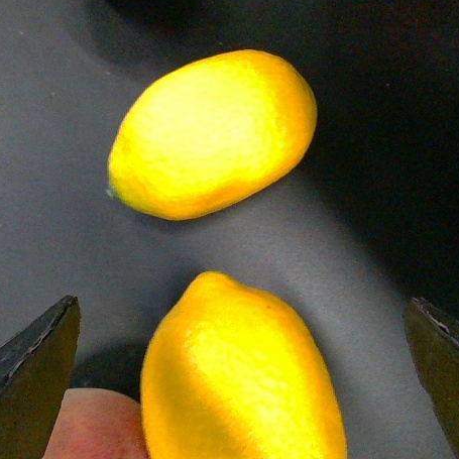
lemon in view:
yes
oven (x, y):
no oven in this image
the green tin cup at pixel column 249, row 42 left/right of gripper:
not found
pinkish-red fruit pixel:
column 90, row 424
